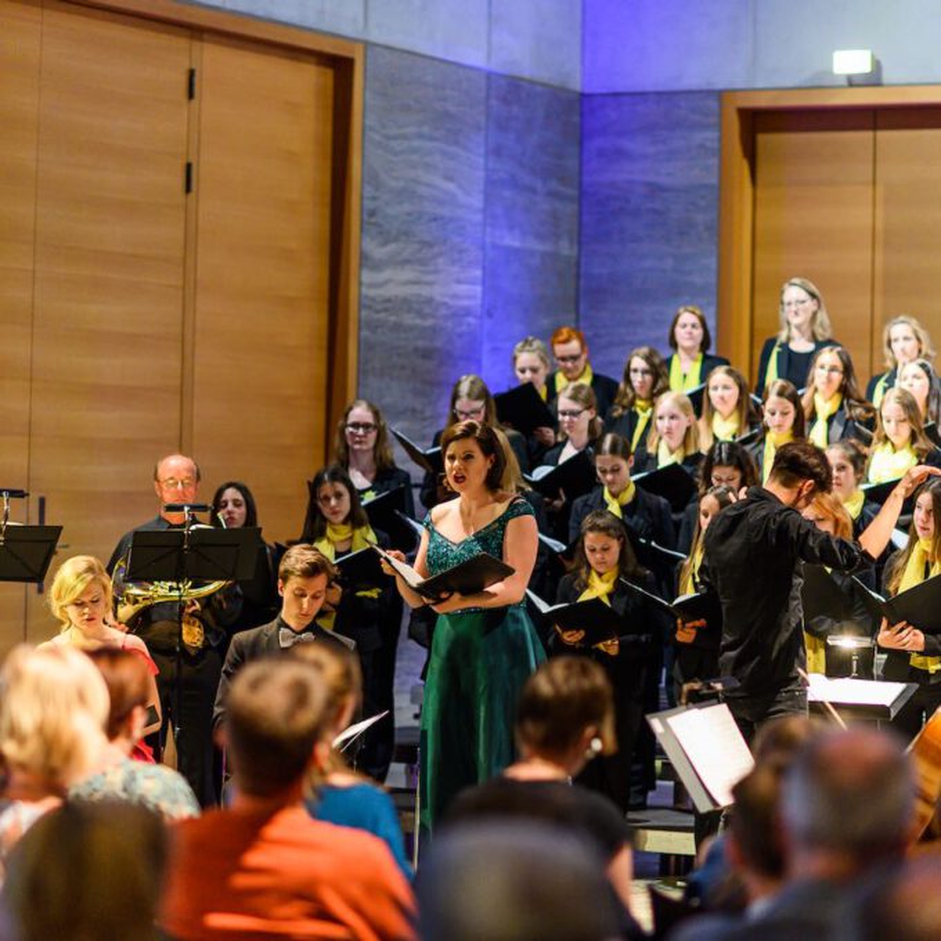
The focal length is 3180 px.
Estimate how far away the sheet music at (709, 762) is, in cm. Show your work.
Endpoints: (677, 711), (728, 805)
Actual size ≈ 25.7 cm
Size in the image = sqrt((728 - 677)^2 + (805 - 711)^2) = 107 px
Depth = focal length * actual size / size in the image = 3180 * 25.7 / 107 = 763.8 cm
